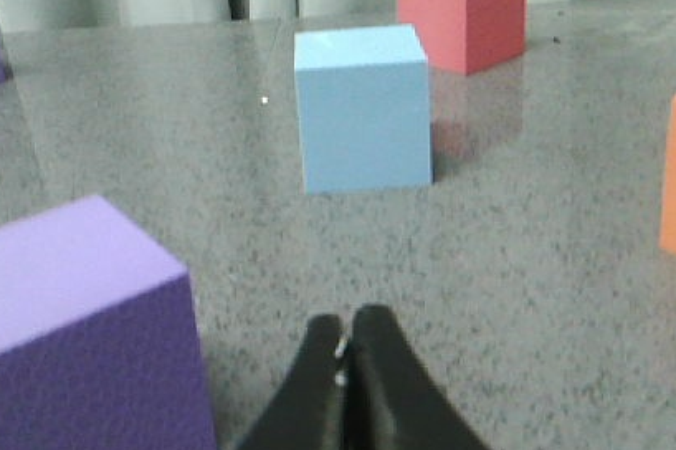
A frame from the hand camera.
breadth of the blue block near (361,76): 6 cm
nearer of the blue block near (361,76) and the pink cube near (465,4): the blue block
